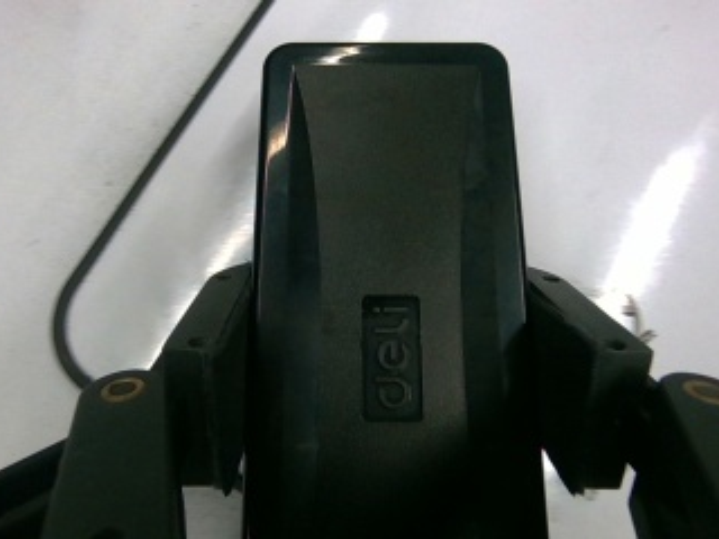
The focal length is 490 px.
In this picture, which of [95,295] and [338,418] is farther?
[95,295]

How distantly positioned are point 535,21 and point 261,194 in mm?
99

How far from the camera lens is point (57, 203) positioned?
0.408 feet

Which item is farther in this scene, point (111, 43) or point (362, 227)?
point (111, 43)

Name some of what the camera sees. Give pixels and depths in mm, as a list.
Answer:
- eraser (385, 281): 78 mm

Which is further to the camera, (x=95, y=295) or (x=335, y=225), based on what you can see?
(x=95, y=295)

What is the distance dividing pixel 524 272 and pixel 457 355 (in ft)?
0.060

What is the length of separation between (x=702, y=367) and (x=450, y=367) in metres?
0.075

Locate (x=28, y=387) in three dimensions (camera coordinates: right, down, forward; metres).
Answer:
(-0.080, 0.028, 0.113)

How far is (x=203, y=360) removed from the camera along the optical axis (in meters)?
0.064

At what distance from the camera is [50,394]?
0.371ft

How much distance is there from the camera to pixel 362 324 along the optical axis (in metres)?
0.076

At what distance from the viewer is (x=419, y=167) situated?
0.083m

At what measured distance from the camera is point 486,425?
0.073m

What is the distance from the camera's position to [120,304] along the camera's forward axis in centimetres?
11.5

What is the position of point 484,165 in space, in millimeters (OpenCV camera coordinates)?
(21, -18, 84)

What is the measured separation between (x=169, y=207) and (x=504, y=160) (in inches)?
3.18

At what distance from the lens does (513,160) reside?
84mm
